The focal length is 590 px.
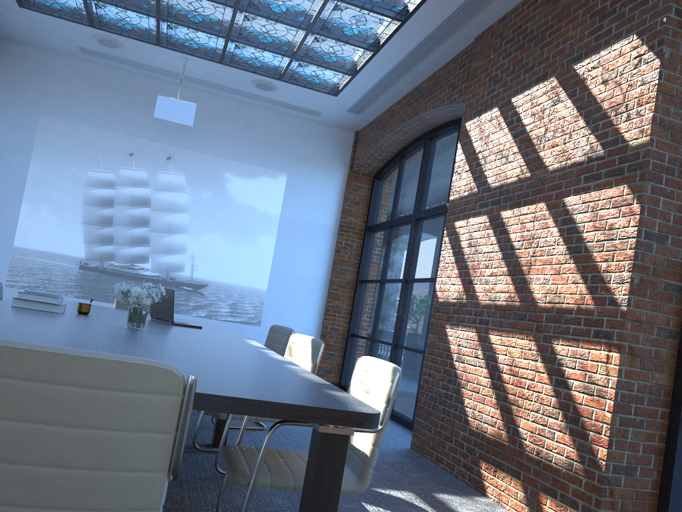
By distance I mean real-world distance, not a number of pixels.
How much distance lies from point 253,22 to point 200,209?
3101 mm

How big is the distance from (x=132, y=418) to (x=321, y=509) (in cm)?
80

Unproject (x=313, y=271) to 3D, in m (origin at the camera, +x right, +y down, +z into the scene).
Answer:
(-0.43, -0.12, 9.08)

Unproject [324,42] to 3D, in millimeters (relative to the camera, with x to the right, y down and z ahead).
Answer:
(-178, -2586, 6439)

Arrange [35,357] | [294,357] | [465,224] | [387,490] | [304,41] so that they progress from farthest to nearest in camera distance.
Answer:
[304,41], [465,224], [294,357], [387,490], [35,357]

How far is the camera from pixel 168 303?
15.4ft

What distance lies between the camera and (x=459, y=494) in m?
4.18

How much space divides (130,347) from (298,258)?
646 centimetres

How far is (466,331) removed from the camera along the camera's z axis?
4.92 metres

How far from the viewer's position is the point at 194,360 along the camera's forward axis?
2.51 m

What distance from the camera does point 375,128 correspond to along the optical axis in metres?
8.43

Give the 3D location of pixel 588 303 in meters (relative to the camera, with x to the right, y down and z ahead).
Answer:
(1.51, 0.15, 3.59)

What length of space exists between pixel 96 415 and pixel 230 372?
98cm

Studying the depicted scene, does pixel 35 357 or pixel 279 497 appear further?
pixel 279 497

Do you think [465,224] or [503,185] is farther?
[465,224]

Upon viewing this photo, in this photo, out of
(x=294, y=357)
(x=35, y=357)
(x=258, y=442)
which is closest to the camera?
(x=35, y=357)

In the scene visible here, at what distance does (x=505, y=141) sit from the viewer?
4864mm

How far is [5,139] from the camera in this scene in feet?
25.8

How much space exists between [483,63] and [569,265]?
2.55 m

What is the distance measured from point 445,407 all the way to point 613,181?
92.6 inches

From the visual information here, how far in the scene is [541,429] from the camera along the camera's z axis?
3.80 meters

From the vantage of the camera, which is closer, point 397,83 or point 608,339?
point 608,339

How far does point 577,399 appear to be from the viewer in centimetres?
354
